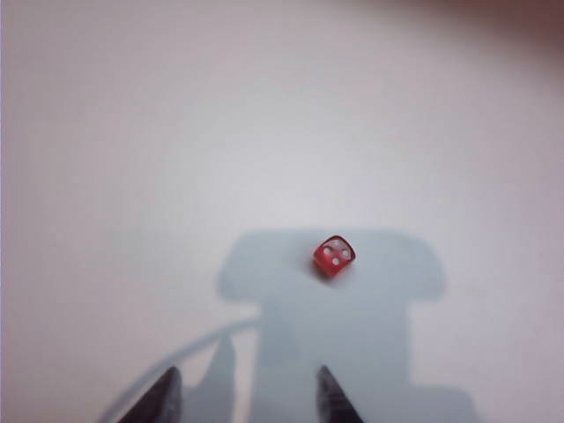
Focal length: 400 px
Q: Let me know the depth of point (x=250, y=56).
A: 0.199 m.
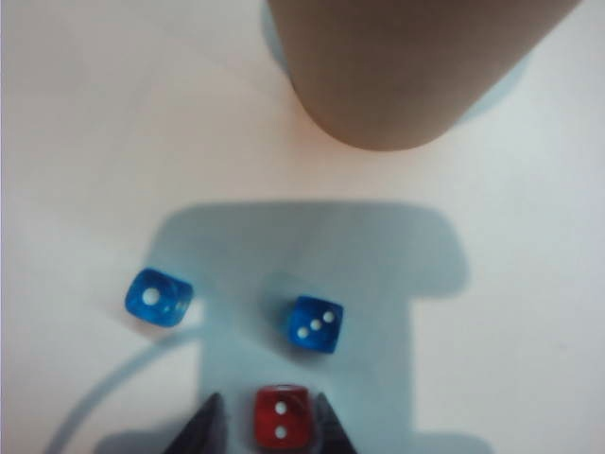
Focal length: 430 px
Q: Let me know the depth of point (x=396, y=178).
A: 0.119 m.
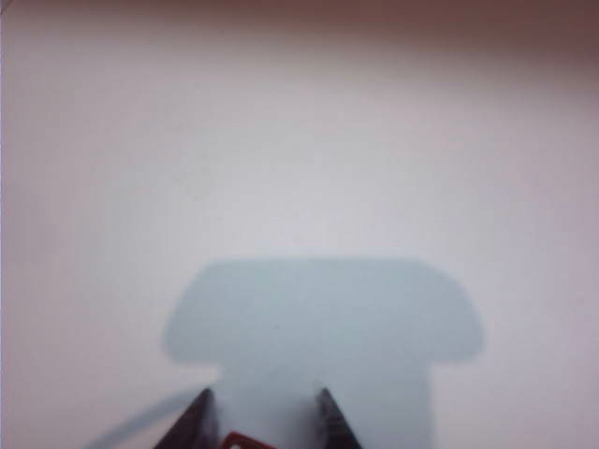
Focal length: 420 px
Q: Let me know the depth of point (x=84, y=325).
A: 0.119 m.
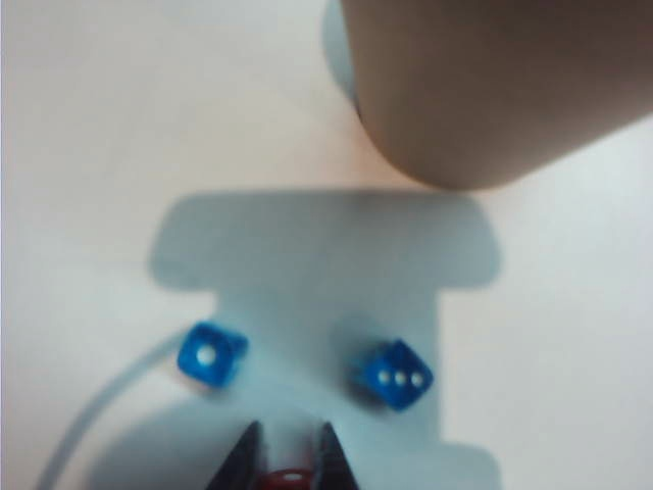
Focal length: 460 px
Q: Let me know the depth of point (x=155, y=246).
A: 0.116 m.
